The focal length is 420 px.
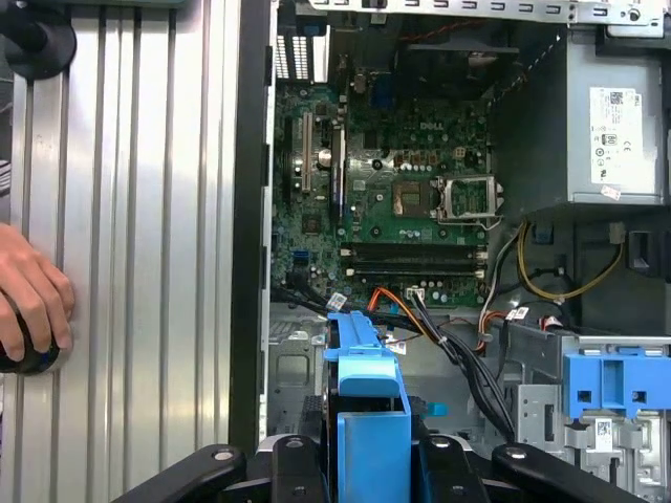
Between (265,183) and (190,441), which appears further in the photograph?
(190,441)

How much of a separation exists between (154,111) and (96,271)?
0.640ft

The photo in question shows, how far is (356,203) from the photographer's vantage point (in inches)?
18.13

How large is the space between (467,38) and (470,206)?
0.19m

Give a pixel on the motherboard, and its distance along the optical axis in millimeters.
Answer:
(405,199), 462 millimeters

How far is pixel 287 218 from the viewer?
0.46 meters

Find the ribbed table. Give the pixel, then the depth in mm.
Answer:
[147,261], 471 mm

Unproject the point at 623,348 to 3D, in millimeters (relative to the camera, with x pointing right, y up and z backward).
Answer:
(224, -71, -317)

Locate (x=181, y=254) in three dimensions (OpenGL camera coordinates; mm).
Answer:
(-171, 2, -472)

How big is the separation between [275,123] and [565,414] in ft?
1.28

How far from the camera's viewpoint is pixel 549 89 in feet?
1.16

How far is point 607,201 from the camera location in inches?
12.84

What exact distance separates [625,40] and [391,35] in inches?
7.18

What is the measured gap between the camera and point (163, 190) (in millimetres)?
474

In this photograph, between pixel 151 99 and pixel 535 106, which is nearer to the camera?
pixel 535 106

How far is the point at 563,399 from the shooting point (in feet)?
1.03

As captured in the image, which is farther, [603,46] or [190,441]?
[190,441]

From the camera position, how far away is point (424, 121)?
1.534ft

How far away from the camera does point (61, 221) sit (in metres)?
0.47
